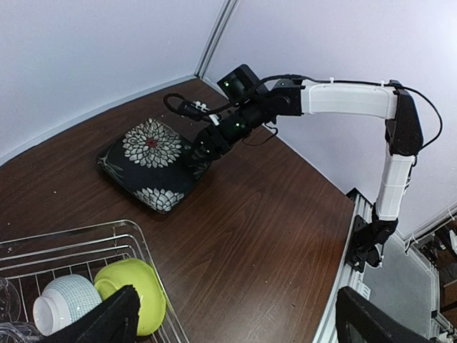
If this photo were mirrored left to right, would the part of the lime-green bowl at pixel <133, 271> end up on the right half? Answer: yes
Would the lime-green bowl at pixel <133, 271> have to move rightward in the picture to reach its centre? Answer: yes
